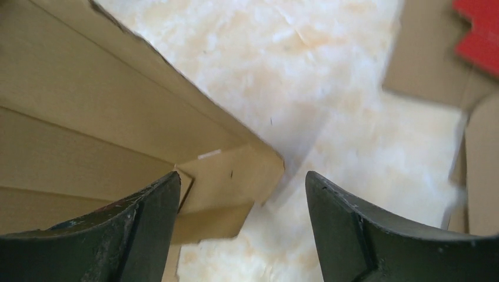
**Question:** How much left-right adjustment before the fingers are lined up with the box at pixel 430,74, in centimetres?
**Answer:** Roughly 15.0 centimetres right for the box at pixel 430,74.

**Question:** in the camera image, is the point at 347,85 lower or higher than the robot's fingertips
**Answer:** The point at 347,85 is higher in the camera image.

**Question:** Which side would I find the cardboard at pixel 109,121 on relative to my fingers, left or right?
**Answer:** Left.

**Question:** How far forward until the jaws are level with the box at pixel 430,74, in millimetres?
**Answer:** 92 millimetres in the pointing direction.

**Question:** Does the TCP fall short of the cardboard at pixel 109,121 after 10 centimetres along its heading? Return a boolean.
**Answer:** False

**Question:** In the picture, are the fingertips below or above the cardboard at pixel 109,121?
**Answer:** In the picture, the fingertips are below the cardboard at pixel 109,121.

